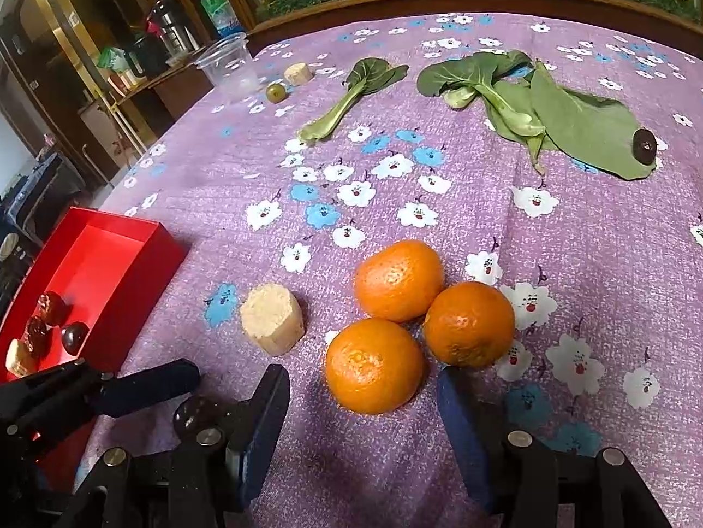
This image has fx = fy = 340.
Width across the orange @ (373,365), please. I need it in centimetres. 3.4 centimetres.
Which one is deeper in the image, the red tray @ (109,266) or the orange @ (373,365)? The red tray.
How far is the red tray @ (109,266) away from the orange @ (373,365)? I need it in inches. 10.6 inches.
